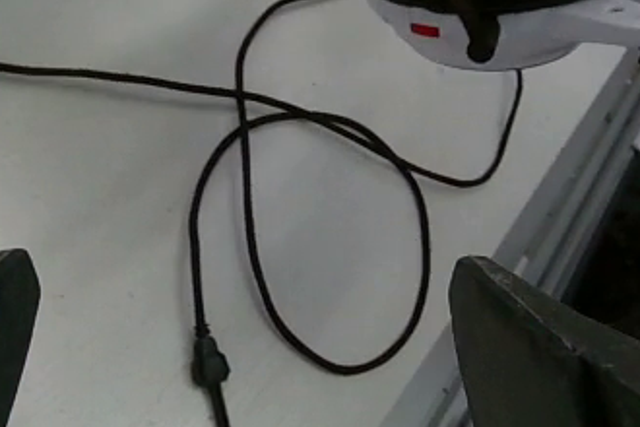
If the image centre were the origin and the x-axis pointed left, would the inline joint located at <208, 363>'s x value be negative or positive? Positive
For a narrow frame that holds only half the photo, left or right, which half should go in so the inline joint located at <208, 363> is excluded? Right
